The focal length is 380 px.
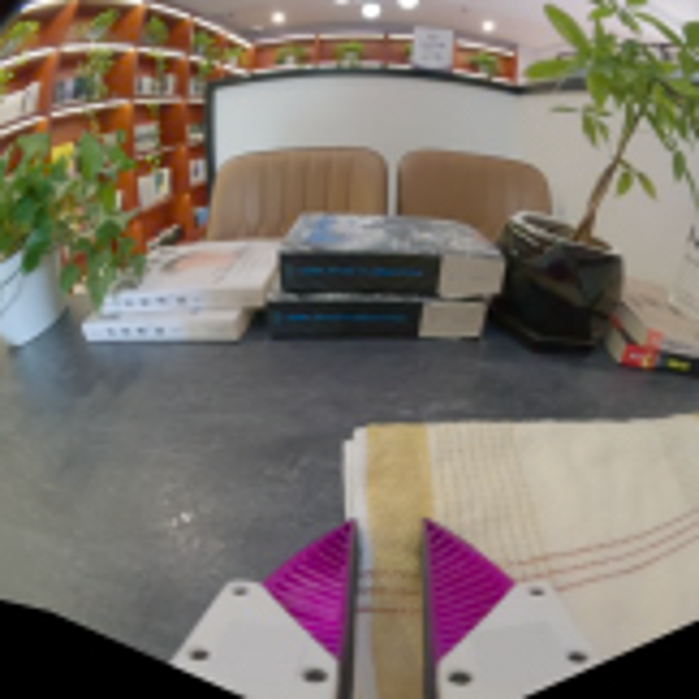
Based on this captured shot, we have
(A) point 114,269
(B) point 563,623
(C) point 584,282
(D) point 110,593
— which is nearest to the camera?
(B) point 563,623

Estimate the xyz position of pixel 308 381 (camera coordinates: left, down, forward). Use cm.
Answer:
(3.4, 2.6, 30.5)

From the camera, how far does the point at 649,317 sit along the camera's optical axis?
317mm

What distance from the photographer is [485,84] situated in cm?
105.8

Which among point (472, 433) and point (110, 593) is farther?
point (472, 433)

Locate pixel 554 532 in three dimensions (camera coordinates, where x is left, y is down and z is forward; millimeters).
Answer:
(-114, 102, 171)

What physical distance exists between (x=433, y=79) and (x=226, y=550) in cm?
145.0

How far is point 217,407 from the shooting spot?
0.923ft

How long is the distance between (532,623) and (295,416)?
224 mm

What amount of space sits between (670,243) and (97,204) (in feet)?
2.97

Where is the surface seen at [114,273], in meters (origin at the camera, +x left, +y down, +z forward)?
(0.265, -0.089, 0.357)

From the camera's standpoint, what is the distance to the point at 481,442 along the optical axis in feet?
0.75

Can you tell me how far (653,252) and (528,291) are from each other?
0.49m

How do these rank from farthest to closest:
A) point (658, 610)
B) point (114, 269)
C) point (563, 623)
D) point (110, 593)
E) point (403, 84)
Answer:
point (403, 84)
point (114, 269)
point (110, 593)
point (658, 610)
point (563, 623)

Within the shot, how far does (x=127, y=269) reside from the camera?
0.38m

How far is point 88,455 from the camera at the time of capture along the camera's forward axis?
0.23 metres

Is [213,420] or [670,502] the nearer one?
[670,502]

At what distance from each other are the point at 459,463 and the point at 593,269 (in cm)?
22.2

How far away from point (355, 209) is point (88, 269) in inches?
22.93

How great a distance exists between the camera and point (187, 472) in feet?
0.75

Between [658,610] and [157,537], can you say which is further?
[157,537]

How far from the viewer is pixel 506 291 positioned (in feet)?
1.14

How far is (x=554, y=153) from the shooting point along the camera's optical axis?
0.88 m
